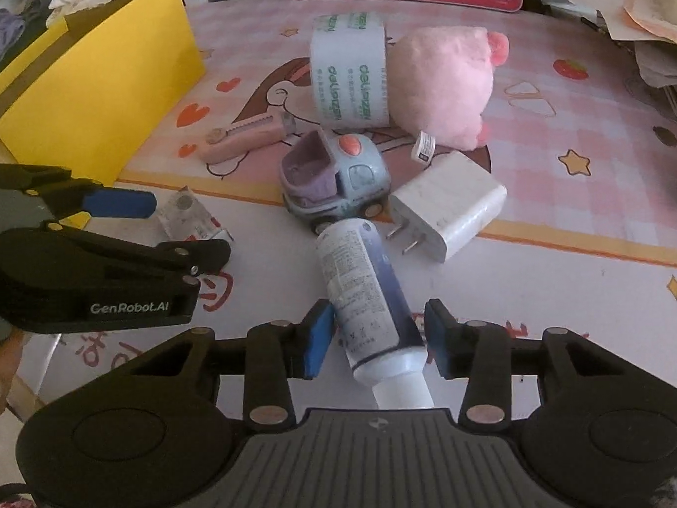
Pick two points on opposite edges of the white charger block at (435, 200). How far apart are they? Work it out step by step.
Real span ≈ 4.3 cm
Opposite edges: (415, 178), (470, 239)
Apparent span = √((470 - 415)² + (239 - 178)²) = 82 px
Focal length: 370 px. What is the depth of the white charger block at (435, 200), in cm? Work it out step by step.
Distance = focal length · real span / apparent span = 370 · 4.3 / 82 = 19.4 cm
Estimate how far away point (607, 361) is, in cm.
6.8
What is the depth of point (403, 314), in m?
0.130
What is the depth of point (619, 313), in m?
0.167
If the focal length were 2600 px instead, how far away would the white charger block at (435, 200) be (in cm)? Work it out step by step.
Distance = focal length · real span / apparent span = 2600 · 4.3 / 82 = 136.3 cm
